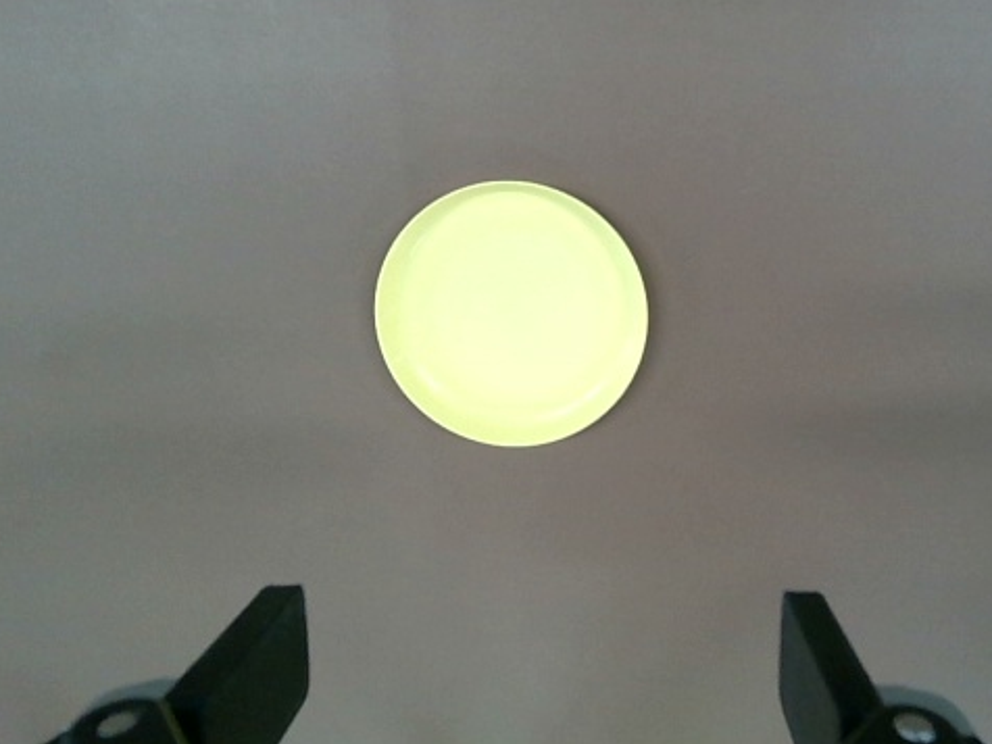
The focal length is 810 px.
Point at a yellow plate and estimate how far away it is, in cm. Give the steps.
Position in the image: (509, 303)
Opposite edges: (376, 313), (647, 313)
Span in pixels = 647 - 376 = 271 px
Real span: about 18.6 cm
Distance = focal length * real span / span in pixels = 810 * 18.6 / 271 = 55.6 cm
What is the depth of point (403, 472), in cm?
59.6
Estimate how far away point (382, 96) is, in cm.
53.3
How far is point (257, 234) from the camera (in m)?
0.557
